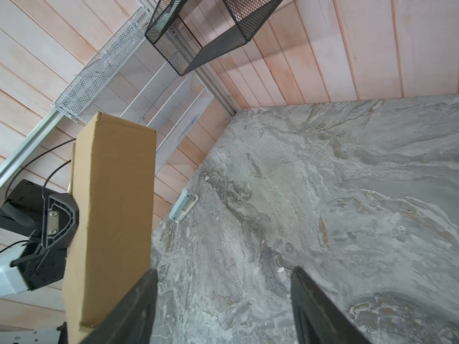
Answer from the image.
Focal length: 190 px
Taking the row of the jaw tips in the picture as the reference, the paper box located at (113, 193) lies above it.
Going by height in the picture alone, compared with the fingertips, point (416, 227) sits higher.
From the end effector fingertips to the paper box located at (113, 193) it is 0.13 m.
